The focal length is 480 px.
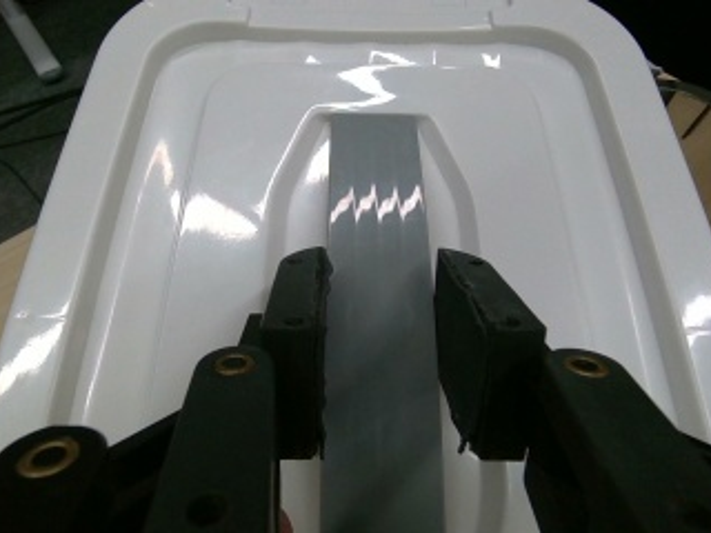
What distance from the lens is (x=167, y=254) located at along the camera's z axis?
15.5 cm

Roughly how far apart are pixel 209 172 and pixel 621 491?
154 mm

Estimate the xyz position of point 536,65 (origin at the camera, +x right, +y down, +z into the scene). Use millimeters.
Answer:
(73, -81, 196)

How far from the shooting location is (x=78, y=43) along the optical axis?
60.55 inches

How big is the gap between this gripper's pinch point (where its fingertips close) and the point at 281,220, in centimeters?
6.3

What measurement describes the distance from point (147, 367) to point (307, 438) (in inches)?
2.75

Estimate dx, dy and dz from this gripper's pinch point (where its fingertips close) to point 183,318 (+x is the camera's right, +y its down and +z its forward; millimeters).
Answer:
(-57, 8, 28)

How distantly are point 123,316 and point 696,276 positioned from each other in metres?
0.169

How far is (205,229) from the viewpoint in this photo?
16.1 cm

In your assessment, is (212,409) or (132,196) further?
(132,196)

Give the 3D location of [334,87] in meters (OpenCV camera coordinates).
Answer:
(-0.008, -0.069, 0.187)

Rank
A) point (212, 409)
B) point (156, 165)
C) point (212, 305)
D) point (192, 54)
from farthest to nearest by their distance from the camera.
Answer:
point (192, 54), point (156, 165), point (212, 305), point (212, 409)

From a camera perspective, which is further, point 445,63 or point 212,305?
point 445,63

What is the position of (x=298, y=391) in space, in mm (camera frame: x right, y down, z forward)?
(-9, 21, 79)

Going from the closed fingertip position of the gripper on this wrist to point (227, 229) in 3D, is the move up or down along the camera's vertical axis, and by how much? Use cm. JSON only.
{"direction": "up", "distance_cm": 2.0}

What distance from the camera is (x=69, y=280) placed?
0.422 feet

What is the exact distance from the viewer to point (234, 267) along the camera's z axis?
15.4cm

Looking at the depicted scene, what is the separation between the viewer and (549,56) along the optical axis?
7.83 inches

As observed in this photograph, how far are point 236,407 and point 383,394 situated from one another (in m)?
0.047

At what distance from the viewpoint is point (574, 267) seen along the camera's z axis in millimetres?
161

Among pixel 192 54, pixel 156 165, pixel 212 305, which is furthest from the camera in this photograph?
pixel 192 54

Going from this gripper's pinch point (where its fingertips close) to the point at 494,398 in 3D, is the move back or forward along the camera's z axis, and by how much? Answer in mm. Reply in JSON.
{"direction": "back", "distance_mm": 34}

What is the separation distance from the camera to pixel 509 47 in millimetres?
199

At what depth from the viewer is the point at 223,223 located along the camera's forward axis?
162mm

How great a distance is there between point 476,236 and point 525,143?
0.046 m

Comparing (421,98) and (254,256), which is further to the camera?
(421,98)

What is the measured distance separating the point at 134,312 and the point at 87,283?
0.050ft
